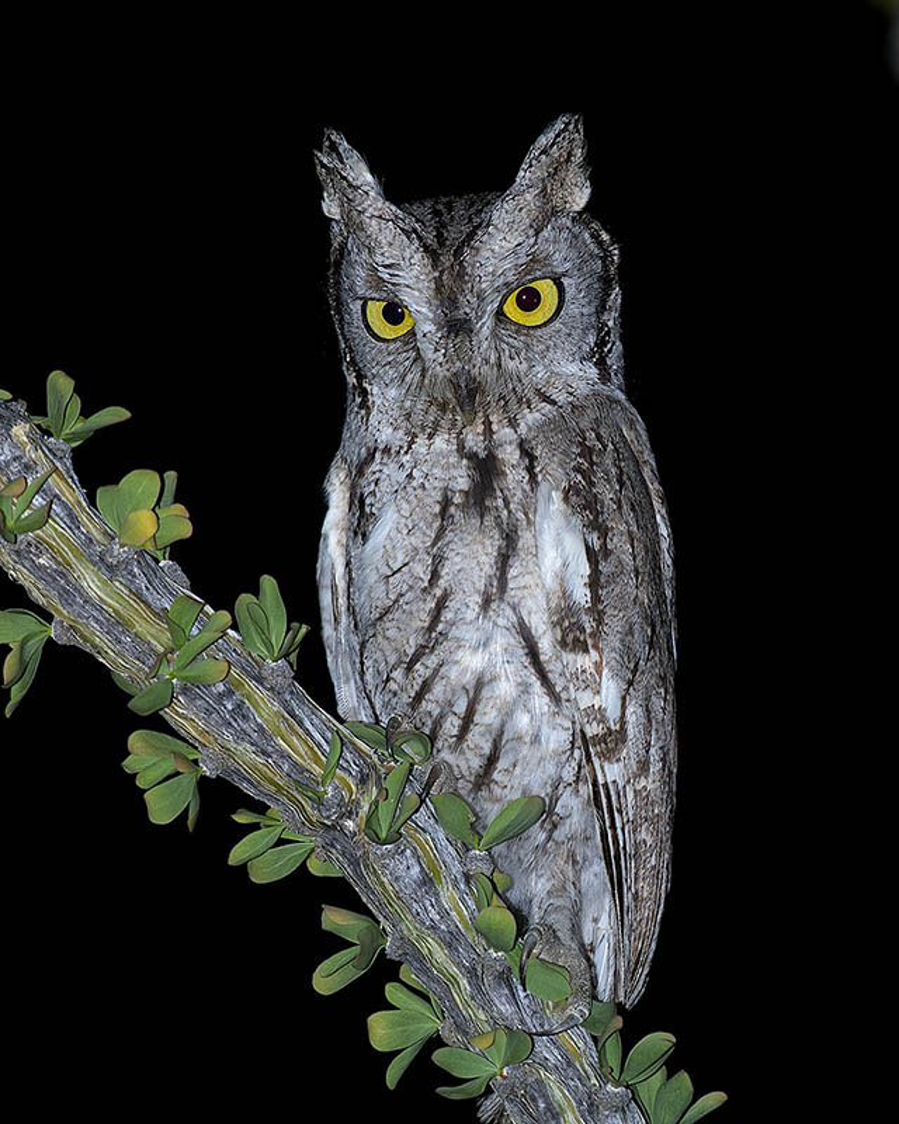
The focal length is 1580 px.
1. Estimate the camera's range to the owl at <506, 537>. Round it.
Its depth is about 36 cm.
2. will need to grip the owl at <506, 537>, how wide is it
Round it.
8 cm or so.
